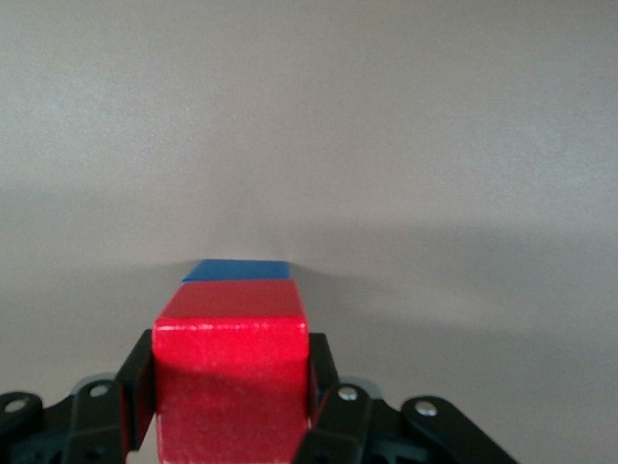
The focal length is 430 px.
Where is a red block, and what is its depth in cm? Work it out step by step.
Position in the image: (229, 369)
Opposite edges: (155, 374), (308, 369)
Span in the image = √((308 − 155)² + (374 − 369)²) = 153 px
Real span ≈ 4.9 cm
Depth = focal length × real span / span in the image = 430 × 4.9 / 153 = 13.8 cm
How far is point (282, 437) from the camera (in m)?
0.137
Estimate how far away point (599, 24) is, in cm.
22.2
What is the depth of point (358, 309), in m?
0.236
